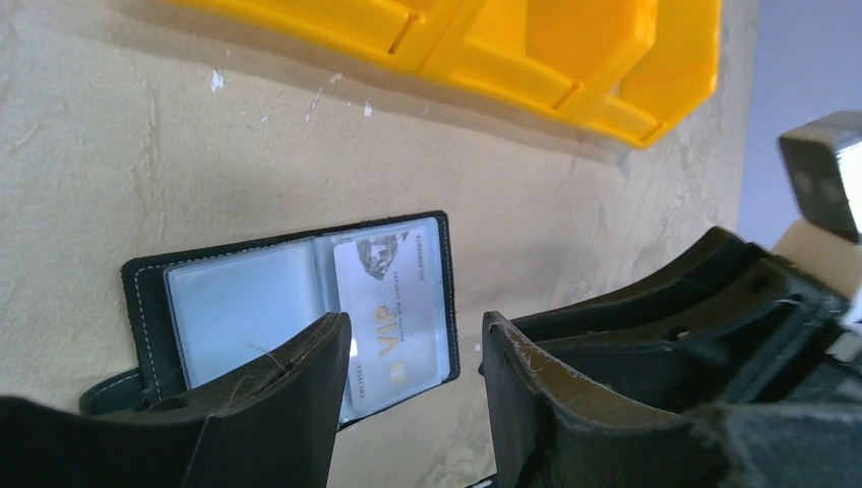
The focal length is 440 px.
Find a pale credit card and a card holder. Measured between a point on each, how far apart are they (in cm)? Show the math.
Pale credit card: pixel (387, 279), depth ≈ 22.5 cm
Card holder: pixel (223, 300), depth ≈ 17.4 cm
Difference across the image ≈ 6.0 cm
Depth difference = 22.5 - 17.4 = 5.1 cm
Total distance = √(difference across the image² + depth difference²) = √(6.0² + 5.1²) = 7.9 cm
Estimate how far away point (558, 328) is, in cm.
20.8
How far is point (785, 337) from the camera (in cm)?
14.8
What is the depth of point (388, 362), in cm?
23.1
